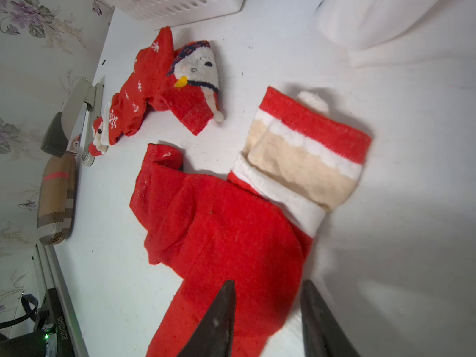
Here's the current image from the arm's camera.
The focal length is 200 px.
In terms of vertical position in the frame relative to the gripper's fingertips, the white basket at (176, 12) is further up.
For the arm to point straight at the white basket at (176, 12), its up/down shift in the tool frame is 14.0 cm up.
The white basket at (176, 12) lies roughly 26.6 cm from the fingertips.
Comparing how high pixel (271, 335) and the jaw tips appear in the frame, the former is lower.
